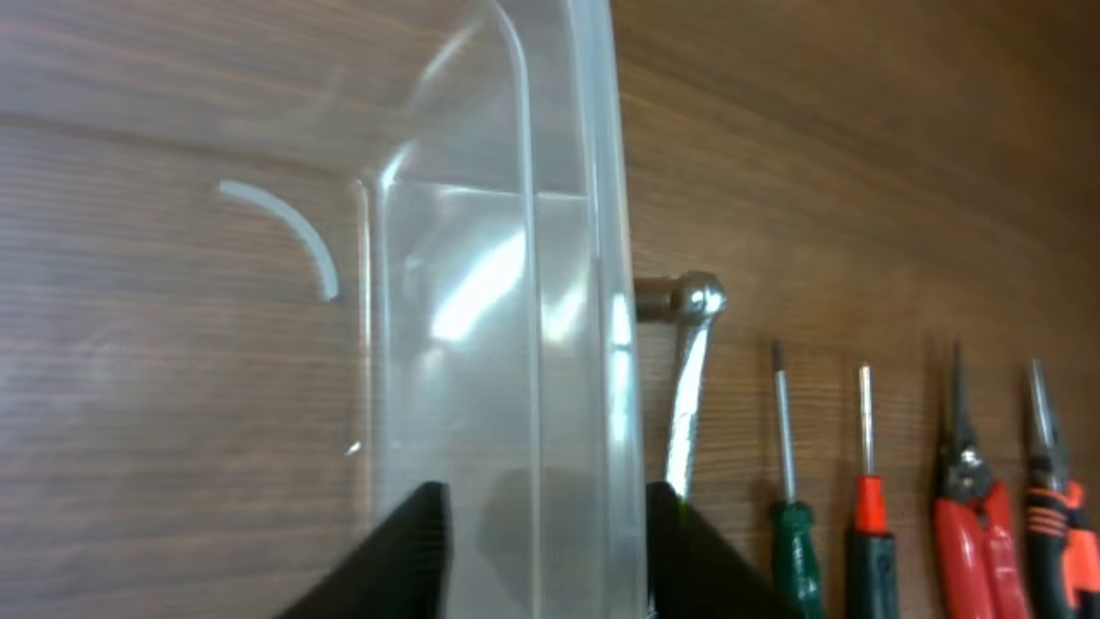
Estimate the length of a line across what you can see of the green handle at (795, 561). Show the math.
Physical size: about 1.6 cm
Edge pixels: (772, 564), (814, 559)
Apparent size = sqrt((814 - 772)^2 + (564 - 559)^2) = 42 px
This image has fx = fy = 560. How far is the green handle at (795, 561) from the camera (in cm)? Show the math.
Distance from the camera = focal length * physical size / apparent size = 560 * 1.6 / 42 = 21.3 cm
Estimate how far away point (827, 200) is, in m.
0.265
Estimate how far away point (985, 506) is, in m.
0.277
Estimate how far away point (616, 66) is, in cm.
20.9
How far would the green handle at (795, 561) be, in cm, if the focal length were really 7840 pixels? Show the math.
Distance from the camera = focal length * physical size / apparent size = 7840 * 1.6 / 42 = 298.7 cm
